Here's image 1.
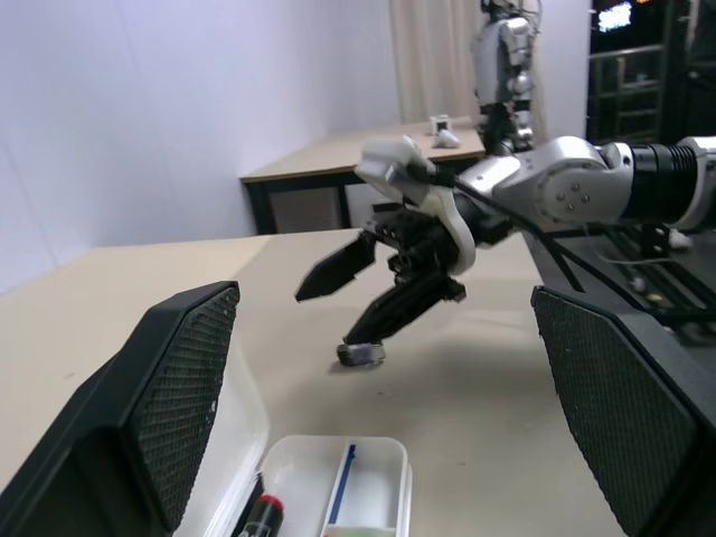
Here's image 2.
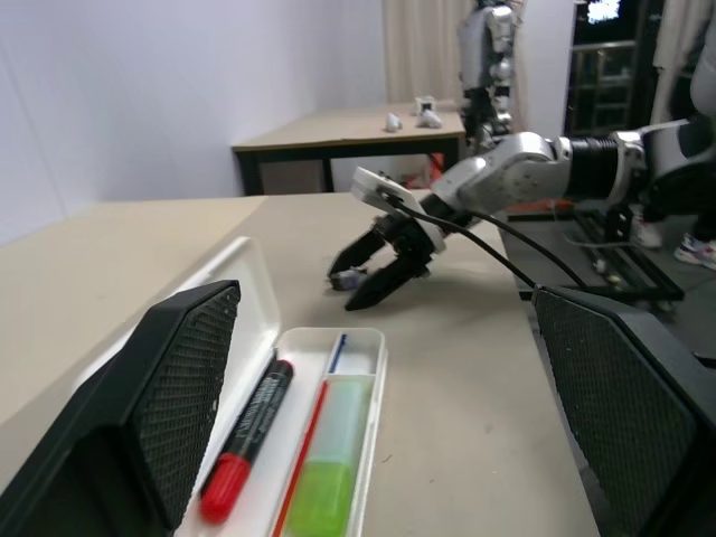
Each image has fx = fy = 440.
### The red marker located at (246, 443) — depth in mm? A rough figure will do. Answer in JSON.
{"value_mm": 261}

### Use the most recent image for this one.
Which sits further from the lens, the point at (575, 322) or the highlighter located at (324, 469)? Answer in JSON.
{"value": "highlighter located at (324, 469)"}

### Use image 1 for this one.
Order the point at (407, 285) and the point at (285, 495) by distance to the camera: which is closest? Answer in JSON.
{"value": "point at (285, 495)"}

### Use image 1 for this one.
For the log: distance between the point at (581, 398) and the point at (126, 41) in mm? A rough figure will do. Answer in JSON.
{"value_mm": 1028}

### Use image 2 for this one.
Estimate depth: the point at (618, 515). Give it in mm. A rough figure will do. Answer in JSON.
{"value_mm": 72}

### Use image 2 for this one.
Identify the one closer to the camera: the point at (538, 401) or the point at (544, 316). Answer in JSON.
{"value": "point at (544, 316)"}

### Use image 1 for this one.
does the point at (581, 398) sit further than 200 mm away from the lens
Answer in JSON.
{"value": false}

